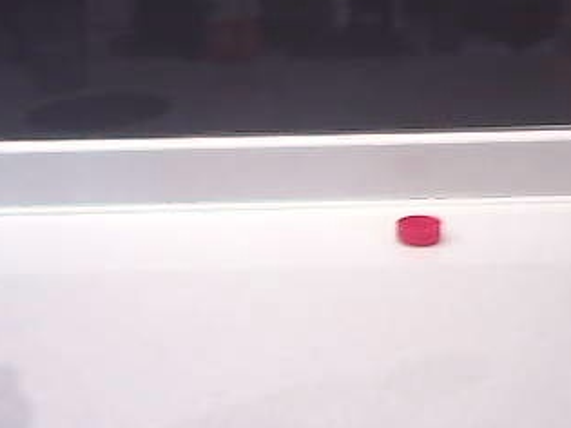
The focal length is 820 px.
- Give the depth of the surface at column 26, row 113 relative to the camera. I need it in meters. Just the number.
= 0.68
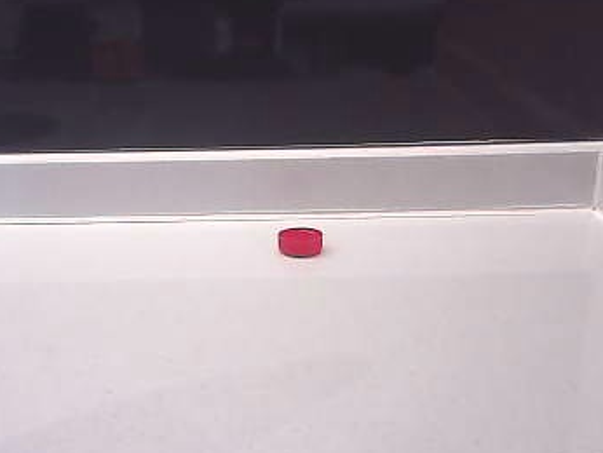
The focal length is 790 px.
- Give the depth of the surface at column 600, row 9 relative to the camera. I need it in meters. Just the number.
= 0.66
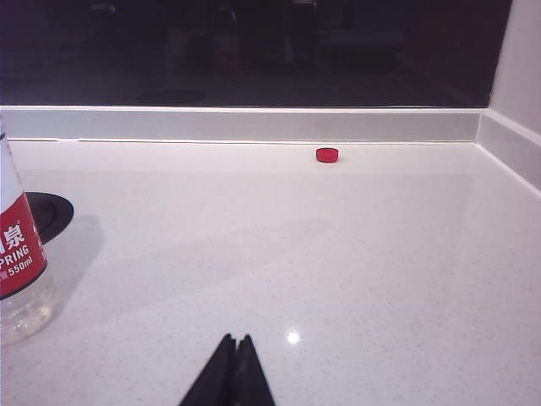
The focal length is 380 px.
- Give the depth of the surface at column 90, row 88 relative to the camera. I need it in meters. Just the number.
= 0.64
